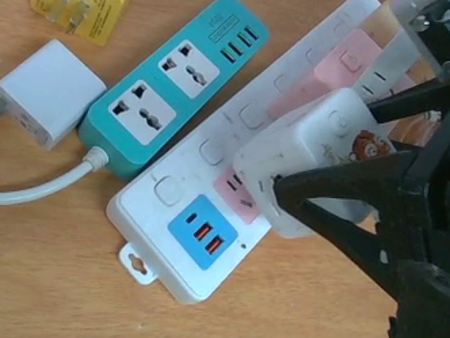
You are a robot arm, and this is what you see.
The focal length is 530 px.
If the adapter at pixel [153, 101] were pushed to the left in the image, would it end up nearer the photo's centre?
No
For a narrow frame that holds only half the photo, right or left, which half should go in so the adapter is excluded?
Right
To slide the plug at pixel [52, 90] toward the centre of the photo, which side of it should I push, left or right?
Left
